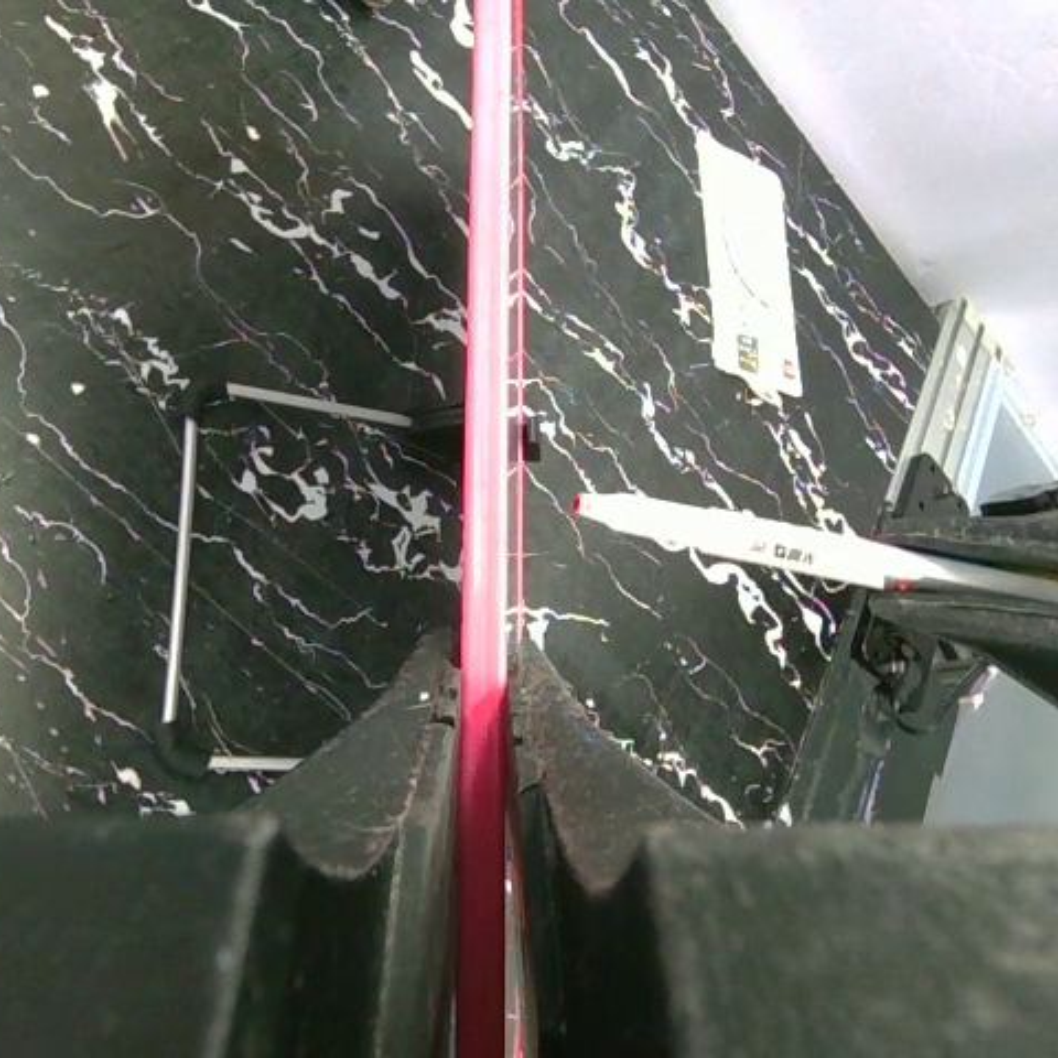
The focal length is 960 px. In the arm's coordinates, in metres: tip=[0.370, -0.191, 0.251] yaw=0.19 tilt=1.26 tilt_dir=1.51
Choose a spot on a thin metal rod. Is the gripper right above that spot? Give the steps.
Thin metal rod: pixel (236, 391)
Going straight down, the gripper lands at: (80, 747)
Gap right in the image ≈ 0.044 m
Gap up in the image ≈ 0.147 m
Image right, in the arm's axes = (cos(yaw), sin(yaw)) = (cos(0.19), sin(0.19)) = (0.982, 0.189)
Image up, in the arm's axes = (-sin(yaw), cos(yaw)) = (-0.189, 0.982)
Move = gap right × image right + gap up × image up = 0.044 × (0.982, 0.189) + 0.147 × (-0.189, 0.982) = (0.015, 0.153) m
New position = tip + move = (0.370, -0.191) + (0.015, 0.153) = (0.385, -0.038) m
Length of the move = √(0.015² + 0.153²) = 0.154 m
Lined up (within 0.02 m)? 0.154 ≥ 0.02, so no
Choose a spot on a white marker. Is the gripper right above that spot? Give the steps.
White marker: pixel (834, 556)
Going straight down, the gripper lands at: (80, 747)
Gap right in the image ≈ 0.091 m
Gap up in the image ≈ 0.029 m
Image right, in the arm's axes = (cos(yaw), sin(yaw)) = (cos(0.19), sin(0.19)) = (0.982, 0.189)
Image up, in the arm's axes = (-sin(yaw), cos(yaw)) = (-0.189, 0.982)
Move = gap right × image right + gap up × image up = 0.091 × (0.982, 0.189) + 0.029 × (-0.189, 0.982) = (0.084, 0.046) m
New position = tip + move = (0.370, -0.191) + (0.084, 0.046) = (0.454, -0.145) m
Length of the move = √(0.084² + 0.046²) = 0.096 m
Lined up (within 0.02 m)? 0.096 ≥ 0.02, so no
